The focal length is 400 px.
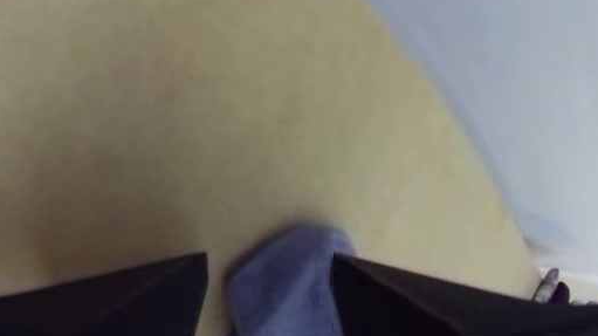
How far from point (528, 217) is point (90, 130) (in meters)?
0.749

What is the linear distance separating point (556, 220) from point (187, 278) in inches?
28.73

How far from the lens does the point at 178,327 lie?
0.280 ft

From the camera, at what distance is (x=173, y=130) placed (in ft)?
0.371

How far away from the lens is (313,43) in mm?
148

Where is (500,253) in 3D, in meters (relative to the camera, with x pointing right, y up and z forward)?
(0.207, -0.087, 0.372)

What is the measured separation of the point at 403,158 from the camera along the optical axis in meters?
0.203

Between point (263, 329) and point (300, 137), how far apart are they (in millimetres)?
72

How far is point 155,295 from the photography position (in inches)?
2.70

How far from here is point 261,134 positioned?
13.6 centimetres

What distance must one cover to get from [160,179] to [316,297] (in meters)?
0.085

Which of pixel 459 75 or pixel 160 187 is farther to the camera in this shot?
pixel 459 75

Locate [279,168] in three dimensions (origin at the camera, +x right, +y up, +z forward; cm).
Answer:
(-0.7, 0.0, 14.4)

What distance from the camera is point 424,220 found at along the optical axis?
0.754ft

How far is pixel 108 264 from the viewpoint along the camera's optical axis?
10.3 centimetres

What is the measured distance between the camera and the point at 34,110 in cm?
8.4

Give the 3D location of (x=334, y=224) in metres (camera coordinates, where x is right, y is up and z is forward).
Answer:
(0.015, -0.024, 0.170)

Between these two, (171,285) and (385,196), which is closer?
(171,285)

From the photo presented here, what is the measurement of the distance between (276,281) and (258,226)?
2.2 centimetres

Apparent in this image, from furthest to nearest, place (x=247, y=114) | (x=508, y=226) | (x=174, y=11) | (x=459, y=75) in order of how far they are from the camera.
(x=508, y=226), (x=459, y=75), (x=247, y=114), (x=174, y=11)

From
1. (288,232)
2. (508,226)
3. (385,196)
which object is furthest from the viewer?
(508,226)

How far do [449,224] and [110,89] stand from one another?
0.229 m
